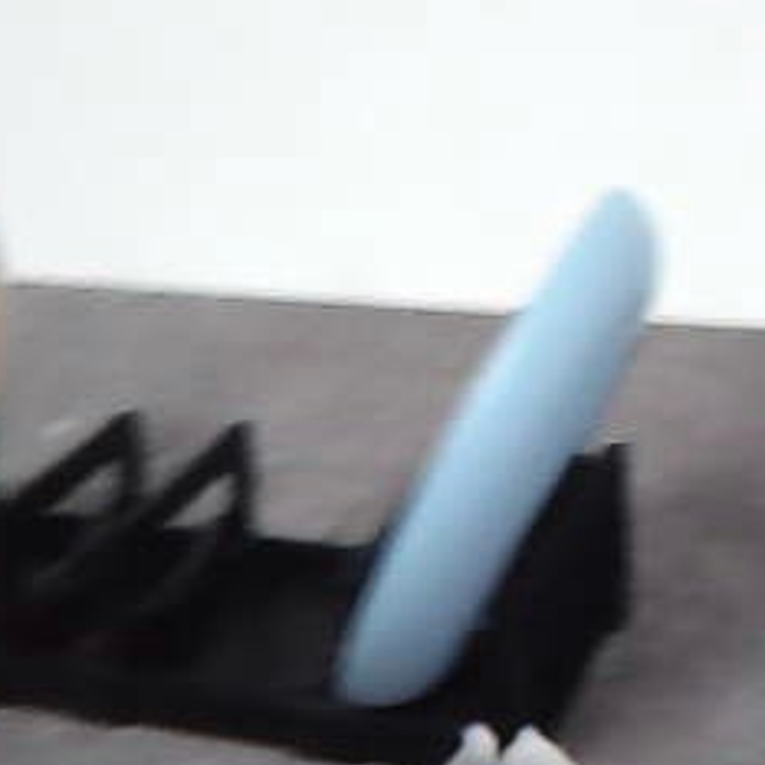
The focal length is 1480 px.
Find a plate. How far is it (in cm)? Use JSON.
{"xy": [533, 402], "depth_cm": 41.6}
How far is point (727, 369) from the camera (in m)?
0.784
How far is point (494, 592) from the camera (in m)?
0.467
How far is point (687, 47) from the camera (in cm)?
77.0
